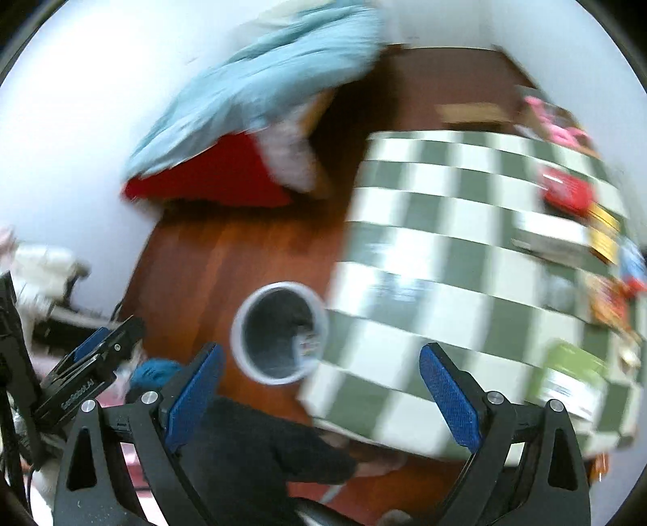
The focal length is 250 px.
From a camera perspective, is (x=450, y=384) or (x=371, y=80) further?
(x=371, y=80)

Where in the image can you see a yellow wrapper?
(605,235)

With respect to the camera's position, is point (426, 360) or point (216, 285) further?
point (216, 285)

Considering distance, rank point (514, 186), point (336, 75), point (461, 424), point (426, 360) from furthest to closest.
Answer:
point (336, 75), point (514, 186), point (426, 360), point (461, 424)

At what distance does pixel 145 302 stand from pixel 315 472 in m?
1.56

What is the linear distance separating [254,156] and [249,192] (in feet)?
0.76

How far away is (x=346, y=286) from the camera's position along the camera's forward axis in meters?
0.37

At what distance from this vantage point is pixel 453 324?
0.944 ft

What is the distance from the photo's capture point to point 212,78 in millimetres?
1295

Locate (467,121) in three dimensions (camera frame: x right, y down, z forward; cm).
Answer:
(55.4, -58.1, 70.0)

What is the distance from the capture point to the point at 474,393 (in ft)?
0.22

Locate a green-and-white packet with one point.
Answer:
(570, 376)

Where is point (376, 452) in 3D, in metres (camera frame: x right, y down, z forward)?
(0.136, 0.447, 0.497)

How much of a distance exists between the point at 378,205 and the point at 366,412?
0.33 metres

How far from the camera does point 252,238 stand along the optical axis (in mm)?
1173

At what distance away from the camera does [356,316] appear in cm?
34.8

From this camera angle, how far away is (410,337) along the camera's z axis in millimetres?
305

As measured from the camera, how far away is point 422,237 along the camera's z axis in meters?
0.35

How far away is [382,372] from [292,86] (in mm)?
768
